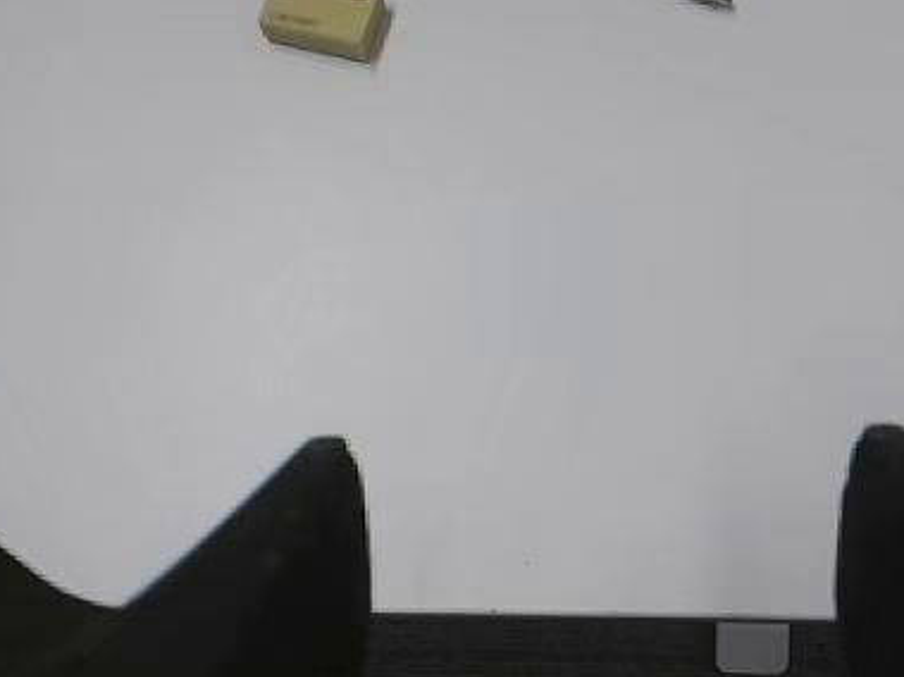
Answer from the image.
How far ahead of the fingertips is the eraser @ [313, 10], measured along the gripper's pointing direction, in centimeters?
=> 25.3
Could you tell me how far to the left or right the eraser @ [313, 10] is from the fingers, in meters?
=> 0.084 left
